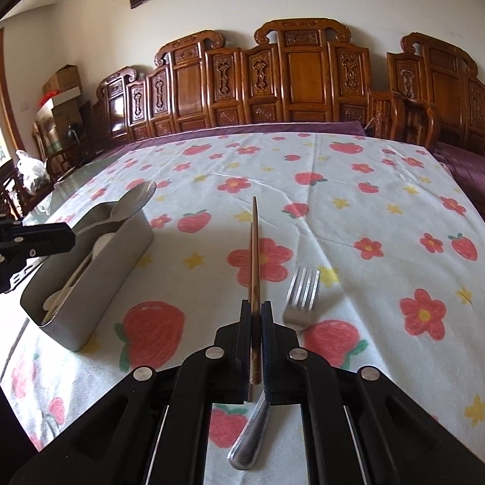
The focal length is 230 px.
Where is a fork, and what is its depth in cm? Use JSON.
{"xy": [297, 317], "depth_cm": 19.0}
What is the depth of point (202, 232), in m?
0.29
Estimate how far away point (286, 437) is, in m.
0.12
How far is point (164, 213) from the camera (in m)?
0.34
